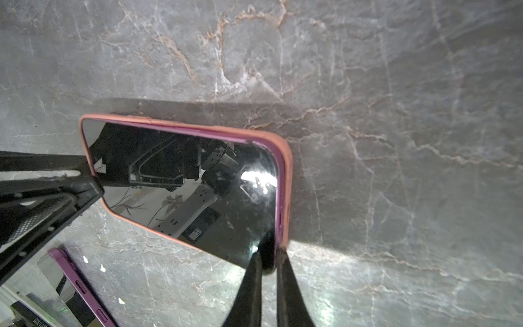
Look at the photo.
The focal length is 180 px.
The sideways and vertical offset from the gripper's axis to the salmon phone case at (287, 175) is 10 mm right and 40 mm up.
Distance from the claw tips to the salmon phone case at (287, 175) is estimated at 43 mm.
